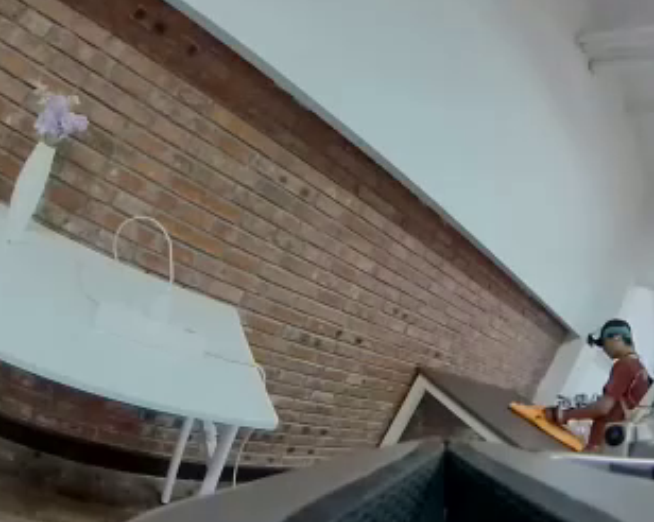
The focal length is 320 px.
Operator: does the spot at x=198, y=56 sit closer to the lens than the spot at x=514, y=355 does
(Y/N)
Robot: Y
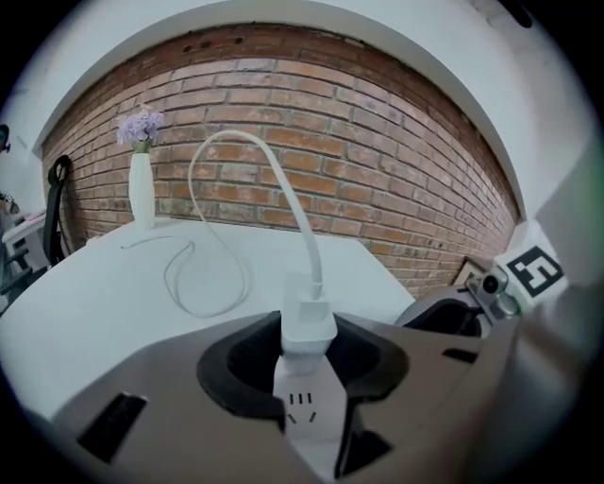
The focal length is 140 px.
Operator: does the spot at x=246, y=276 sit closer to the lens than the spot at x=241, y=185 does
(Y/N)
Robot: Y
